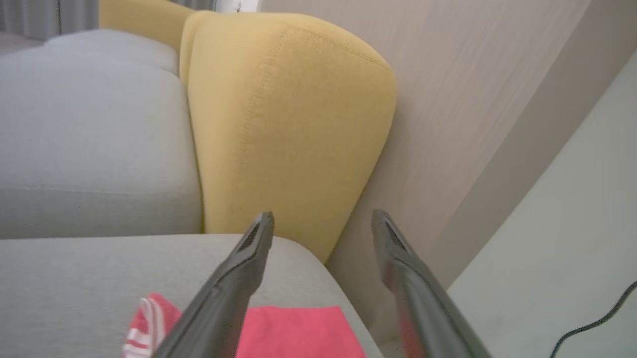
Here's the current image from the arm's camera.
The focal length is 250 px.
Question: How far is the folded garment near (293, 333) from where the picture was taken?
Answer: 0.251m.

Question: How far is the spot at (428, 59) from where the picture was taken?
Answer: 0.446m.

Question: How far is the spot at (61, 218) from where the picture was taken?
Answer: 0.362m.

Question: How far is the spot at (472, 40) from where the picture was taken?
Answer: 0.383m.

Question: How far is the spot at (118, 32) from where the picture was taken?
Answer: 1.780m.

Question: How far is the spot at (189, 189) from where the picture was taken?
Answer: 0.482m.

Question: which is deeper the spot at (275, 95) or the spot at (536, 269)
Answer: The spot at (536, 269).

